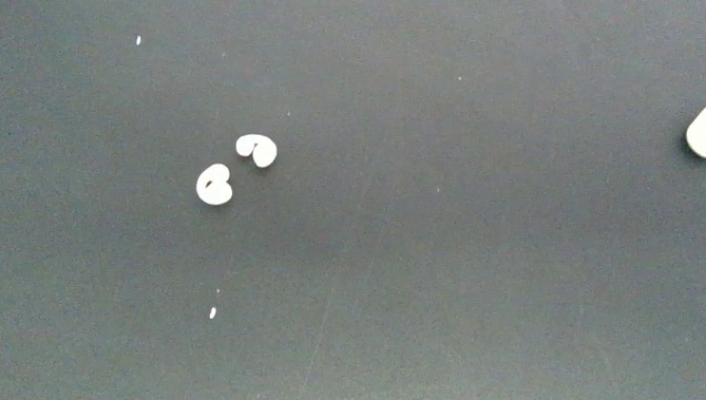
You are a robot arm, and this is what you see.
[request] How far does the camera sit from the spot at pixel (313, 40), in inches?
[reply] 15.5 in
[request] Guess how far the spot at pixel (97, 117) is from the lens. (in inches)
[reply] 13.1 in
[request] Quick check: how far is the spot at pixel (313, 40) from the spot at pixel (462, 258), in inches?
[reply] 8.7 in
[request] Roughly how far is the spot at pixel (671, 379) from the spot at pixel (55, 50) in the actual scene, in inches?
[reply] 20.2 in
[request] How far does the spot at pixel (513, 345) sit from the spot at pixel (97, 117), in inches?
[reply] 13.1 in
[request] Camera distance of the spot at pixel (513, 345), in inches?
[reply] 12.2 in
